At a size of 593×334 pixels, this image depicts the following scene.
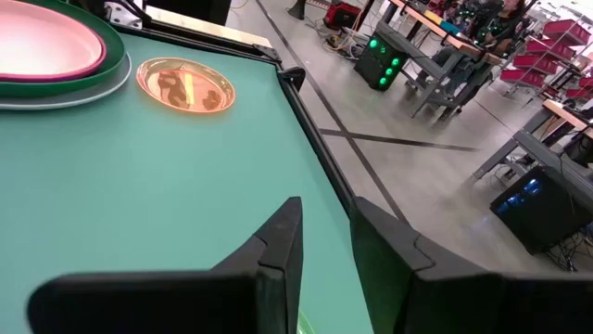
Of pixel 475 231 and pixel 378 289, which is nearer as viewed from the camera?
pixel 378 289

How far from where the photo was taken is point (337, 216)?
0.434 meters

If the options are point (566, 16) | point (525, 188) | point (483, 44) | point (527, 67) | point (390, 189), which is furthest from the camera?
point (527, 67)

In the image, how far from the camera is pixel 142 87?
1.503 feet

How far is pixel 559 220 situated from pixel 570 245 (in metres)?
0.671

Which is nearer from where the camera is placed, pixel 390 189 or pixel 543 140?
pixel 390 189

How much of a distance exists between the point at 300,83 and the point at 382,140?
2.148 m

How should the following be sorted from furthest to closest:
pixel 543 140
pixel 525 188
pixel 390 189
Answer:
pixel 543 140, pixel 525 188, pixel 390 189

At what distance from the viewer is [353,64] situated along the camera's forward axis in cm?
395.4

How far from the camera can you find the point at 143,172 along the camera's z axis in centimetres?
35.7

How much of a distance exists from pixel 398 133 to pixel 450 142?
813mm

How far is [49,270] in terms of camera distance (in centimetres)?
25.0

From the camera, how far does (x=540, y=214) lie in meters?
2.301

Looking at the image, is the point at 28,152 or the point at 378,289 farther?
the point at 28,152

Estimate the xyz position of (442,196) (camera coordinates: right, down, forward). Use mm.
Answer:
(1207, 235, 2429)

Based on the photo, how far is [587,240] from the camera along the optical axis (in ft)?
8.704

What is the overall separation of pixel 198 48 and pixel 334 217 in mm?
455

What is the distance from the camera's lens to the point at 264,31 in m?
3.558

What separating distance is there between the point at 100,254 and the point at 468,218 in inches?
102.59

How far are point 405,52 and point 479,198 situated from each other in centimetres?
175.7

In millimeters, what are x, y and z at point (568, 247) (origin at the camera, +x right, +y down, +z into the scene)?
(2368, 689, 2564)

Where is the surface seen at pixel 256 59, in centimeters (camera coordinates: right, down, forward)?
(-8.7, -24.9, 69.6)

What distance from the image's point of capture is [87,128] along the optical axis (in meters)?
0.370
